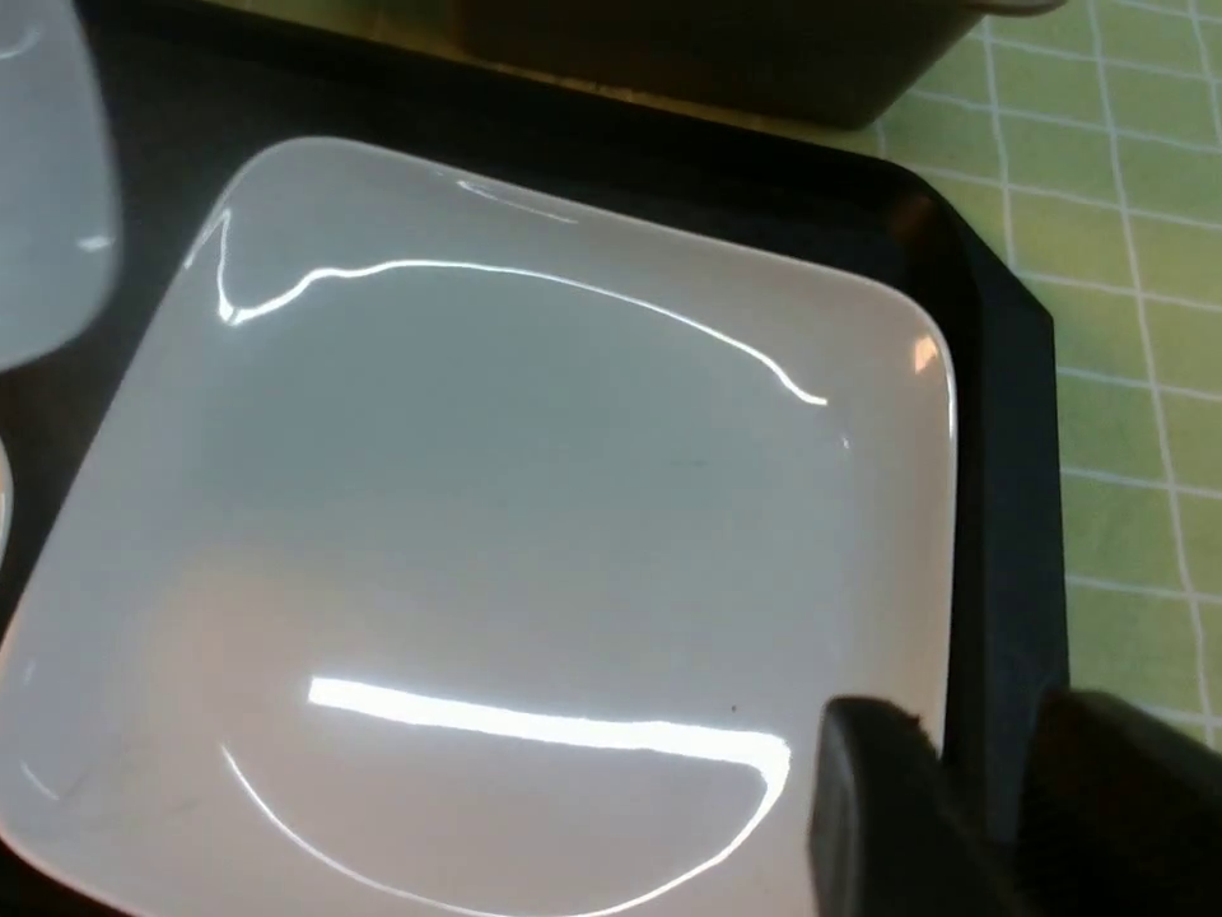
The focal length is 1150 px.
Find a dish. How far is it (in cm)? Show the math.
Position in the image: (503, 530)
Opposite edges: (75, 481), (943, 715)
Size in pixels = sqrt((943 - 75)**2 + (715 - 481)**2) = 899 px
Real size ~ 24.7 cm
Distance from the camera = focal length * real size / size in pixels = 1150 * 24.7 / 899 = 31.6 cm
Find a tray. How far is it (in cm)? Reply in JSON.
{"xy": [225, 78], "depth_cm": 40.4}
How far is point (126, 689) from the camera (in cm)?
30.1
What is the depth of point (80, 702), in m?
0.295
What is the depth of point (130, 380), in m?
0.335
